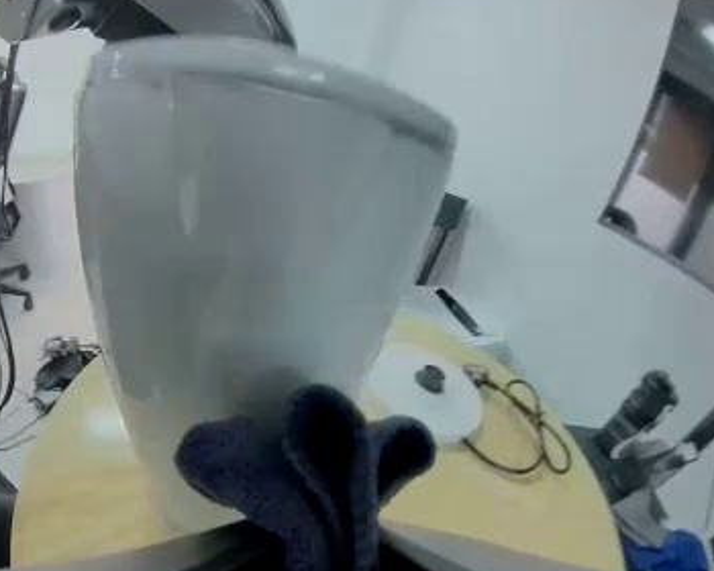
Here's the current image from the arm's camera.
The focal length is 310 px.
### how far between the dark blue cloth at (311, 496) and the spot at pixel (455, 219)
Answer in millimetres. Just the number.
1430

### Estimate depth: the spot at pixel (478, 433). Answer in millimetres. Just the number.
302

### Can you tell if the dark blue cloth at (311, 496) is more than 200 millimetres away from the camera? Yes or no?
No

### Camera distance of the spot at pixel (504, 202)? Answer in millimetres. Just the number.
1211

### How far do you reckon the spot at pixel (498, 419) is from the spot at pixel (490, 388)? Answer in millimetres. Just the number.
51

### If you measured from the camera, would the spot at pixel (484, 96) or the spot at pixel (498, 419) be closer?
spot at pixel (498, 419)

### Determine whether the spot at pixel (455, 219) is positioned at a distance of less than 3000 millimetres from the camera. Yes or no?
Yes

